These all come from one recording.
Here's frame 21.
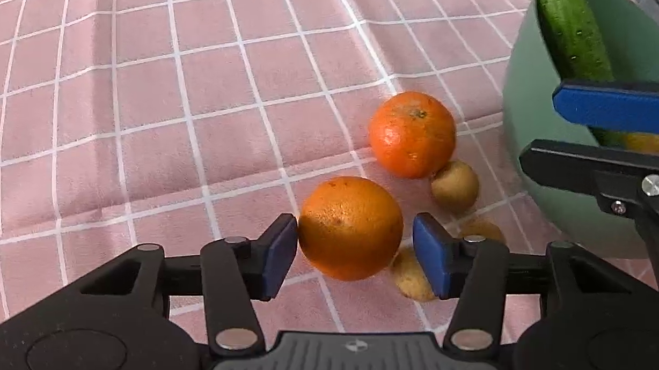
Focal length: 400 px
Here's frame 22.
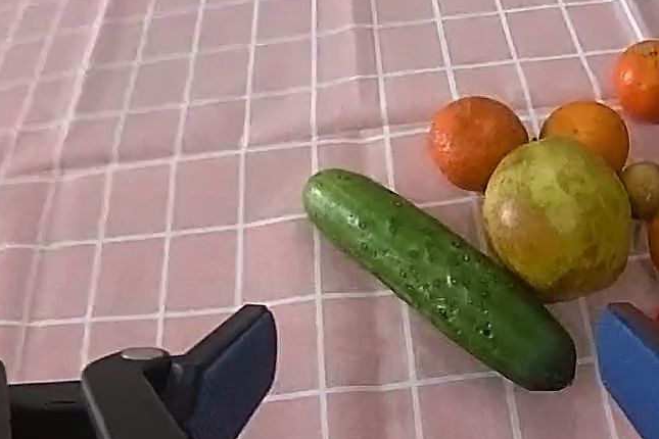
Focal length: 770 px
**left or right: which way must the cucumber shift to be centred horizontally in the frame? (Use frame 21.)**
Left

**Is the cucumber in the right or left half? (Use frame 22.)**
Right

